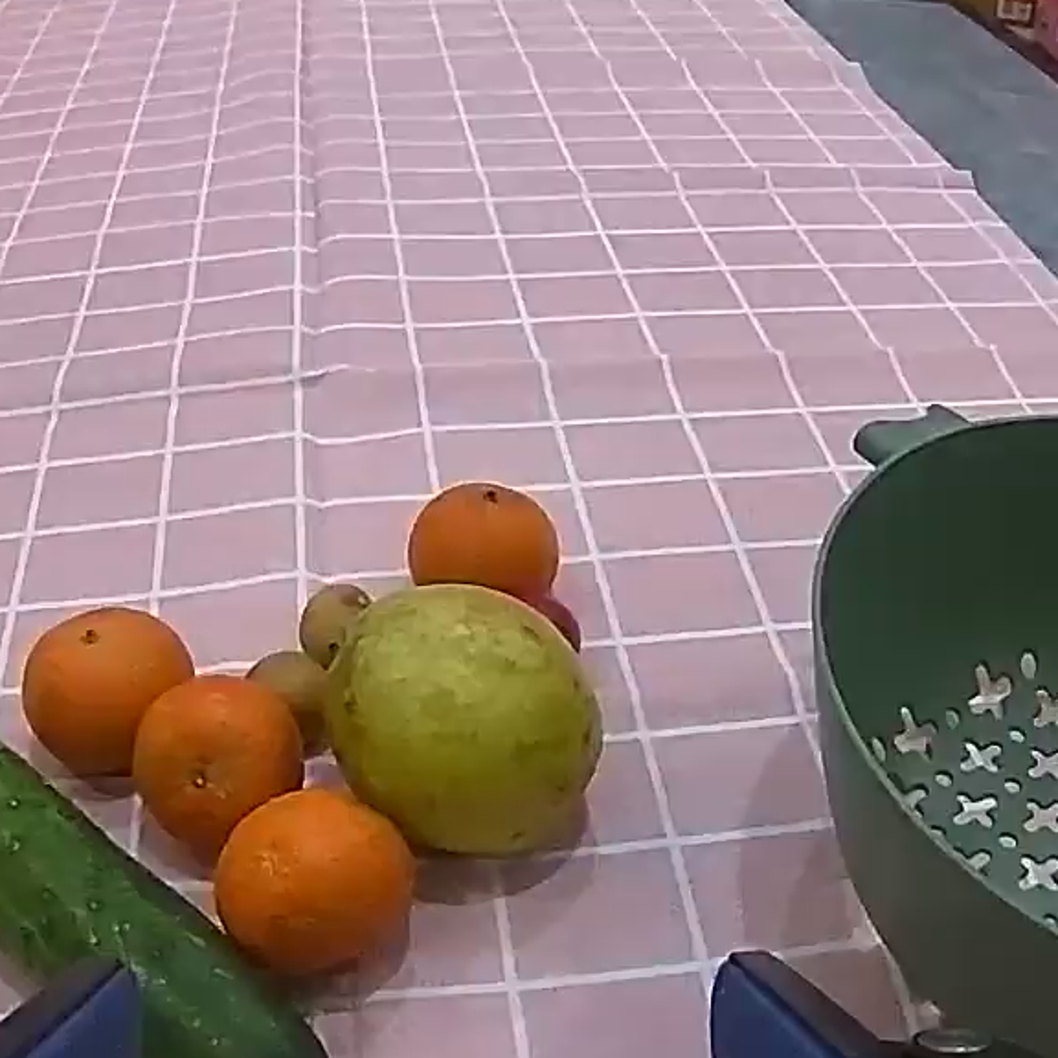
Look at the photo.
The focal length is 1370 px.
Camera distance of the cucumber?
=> about 30.5 centimetres
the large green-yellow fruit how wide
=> about 6.4 centimetres
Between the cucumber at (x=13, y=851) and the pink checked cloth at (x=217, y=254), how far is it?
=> about 36.6 centimetres
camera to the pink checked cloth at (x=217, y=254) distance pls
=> about 59.3 centimetres
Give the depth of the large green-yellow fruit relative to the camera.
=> about 30.8 centimetres
